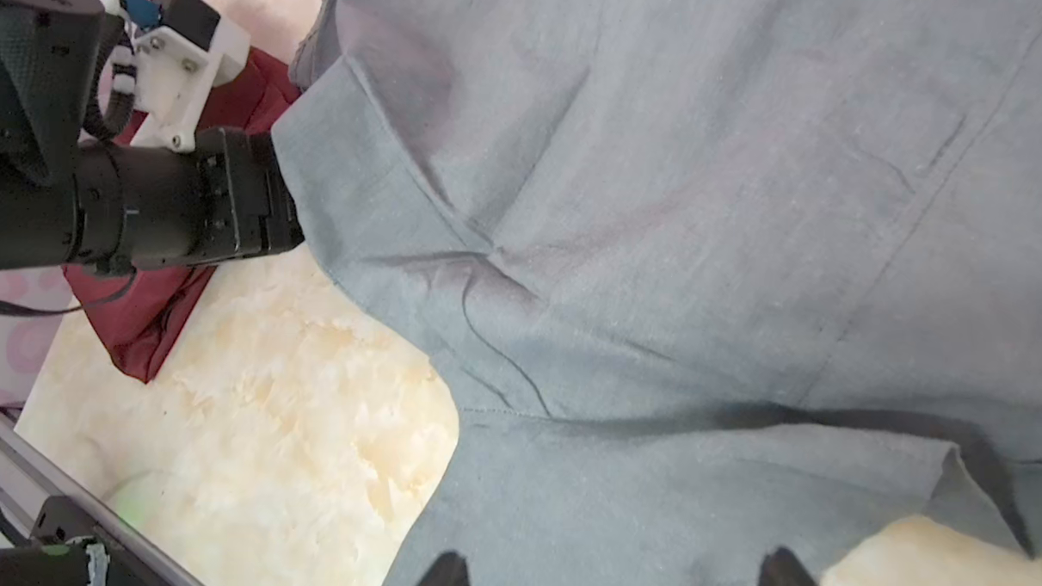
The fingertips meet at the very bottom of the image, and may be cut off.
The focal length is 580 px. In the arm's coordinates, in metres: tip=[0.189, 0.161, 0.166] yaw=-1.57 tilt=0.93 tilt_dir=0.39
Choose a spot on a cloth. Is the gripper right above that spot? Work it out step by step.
Cloth: pixel (862, 128)
Where the gripper would land: (782, 532)
Error right in the image ~ 0.051 m
Error up in the image ~ 0.151 m
Image right, in the arm's axes = (cos(yaw), sin(yaw)) = (cos(-1.57), sin(-1.57)) = (0.001, -1.000)
Image up, in the arm's axes = (-sin(yaw), cos(yaw)) = (1.000, 0.001)
Move = error right * image right + error up * image up = 0.051 * (0.001, -1.000) + 0.151 * (1.000, 0.001) = (0.151, -0.051) m
Target = tip + move = (0.189, 0.161) + (0.151, -0.051) = (0.340, 0.110) m
Distance to move = sqrt(0.151**2 + (-0.051)**2) = 0.159 m
Lined up (within 0.02 m)? 0.159 >= 0.02, so no
